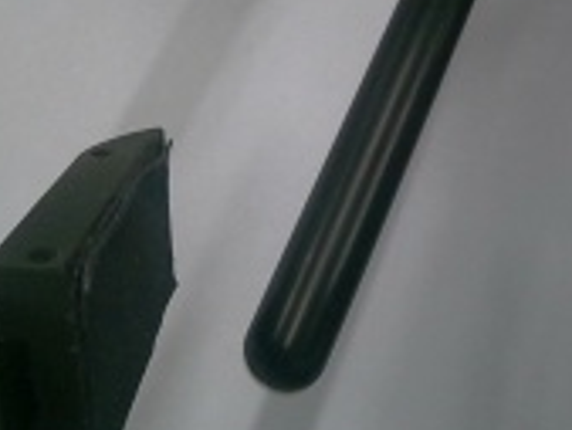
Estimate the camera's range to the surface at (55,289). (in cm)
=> 7.1
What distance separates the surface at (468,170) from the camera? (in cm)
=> 18.4
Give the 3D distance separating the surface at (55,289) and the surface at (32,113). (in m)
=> 0.100
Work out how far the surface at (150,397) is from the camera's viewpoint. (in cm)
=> 15.3
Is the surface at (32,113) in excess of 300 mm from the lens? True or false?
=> false
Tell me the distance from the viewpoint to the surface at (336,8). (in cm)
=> 18.6
